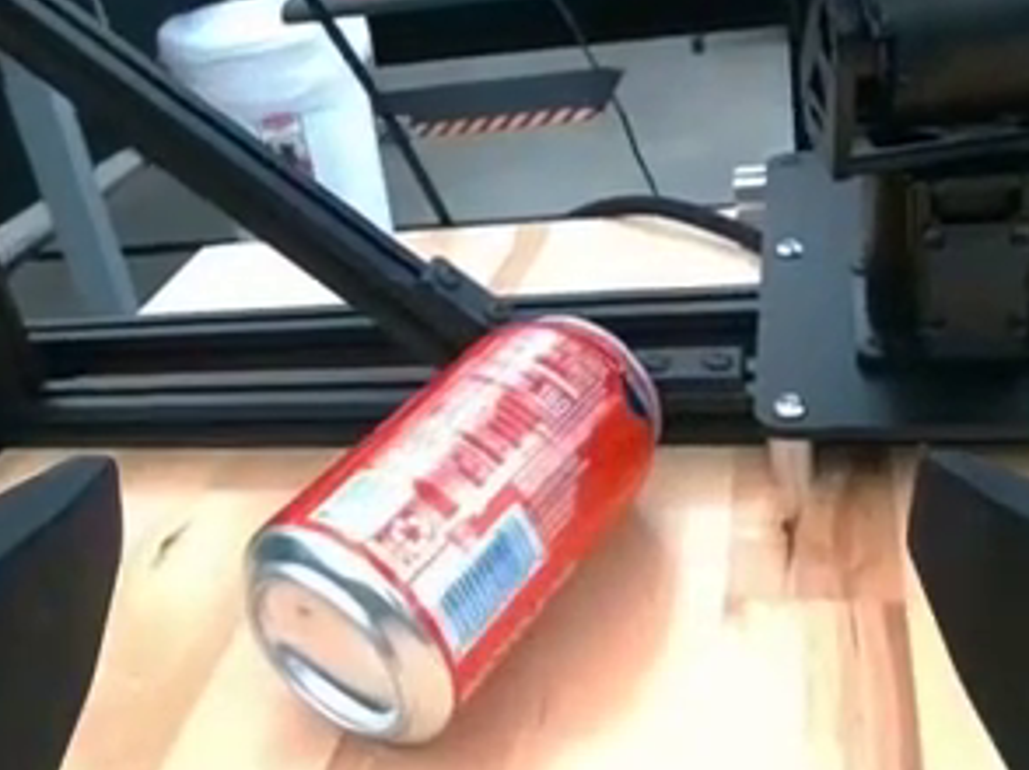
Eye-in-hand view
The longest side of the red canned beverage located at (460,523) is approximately 0.125 m.
